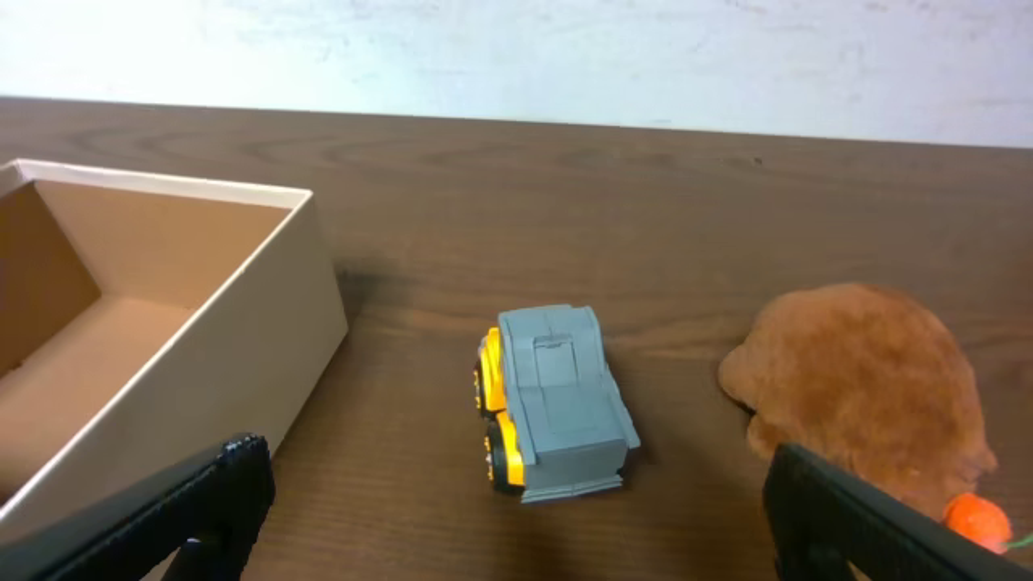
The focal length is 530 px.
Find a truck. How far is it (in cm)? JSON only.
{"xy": [560, 438], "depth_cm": 20.7}
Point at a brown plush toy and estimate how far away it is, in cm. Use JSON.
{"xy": [848, 370], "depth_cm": 22.5}
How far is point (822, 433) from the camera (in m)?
0.23
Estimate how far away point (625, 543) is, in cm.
23.7
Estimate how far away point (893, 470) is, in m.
0.21
